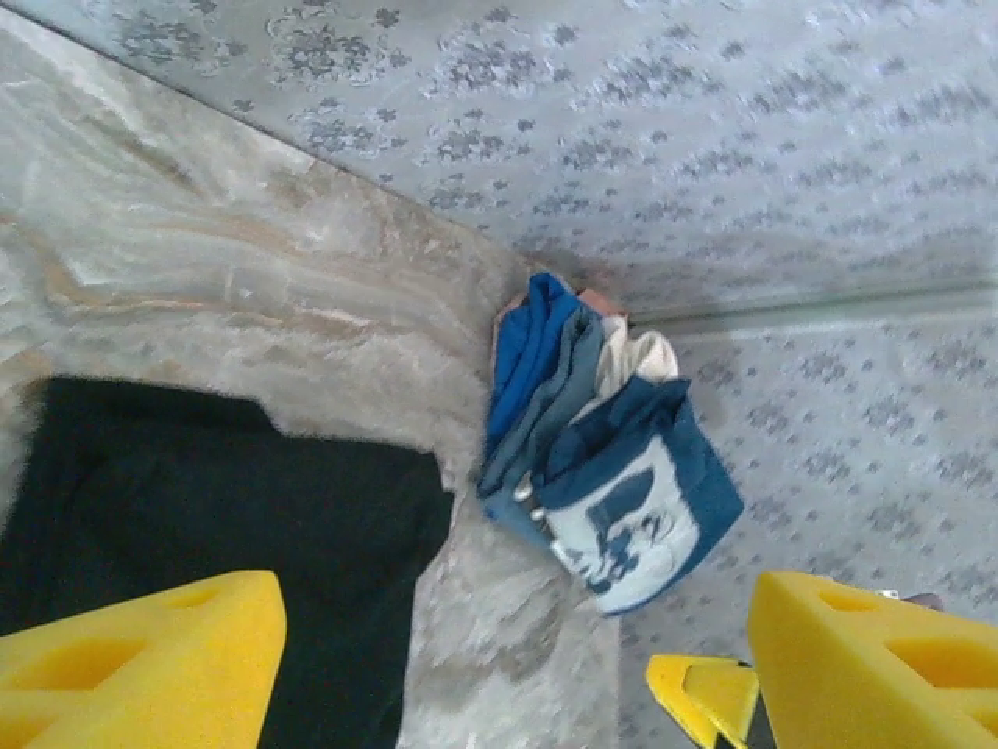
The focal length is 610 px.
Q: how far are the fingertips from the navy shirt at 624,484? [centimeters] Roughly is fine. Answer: I'd put it at 45 centimeters.
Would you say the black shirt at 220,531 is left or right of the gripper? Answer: From what I can see, left.
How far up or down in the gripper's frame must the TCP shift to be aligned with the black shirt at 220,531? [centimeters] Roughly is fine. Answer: Move 14 centimeters down.
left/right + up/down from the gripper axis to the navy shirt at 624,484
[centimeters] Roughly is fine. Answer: Shift 10 centimeters right and 24 centimeters down.
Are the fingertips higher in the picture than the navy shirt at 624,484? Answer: No.
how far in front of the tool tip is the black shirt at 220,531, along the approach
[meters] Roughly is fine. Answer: Estimated 0.18 meters.
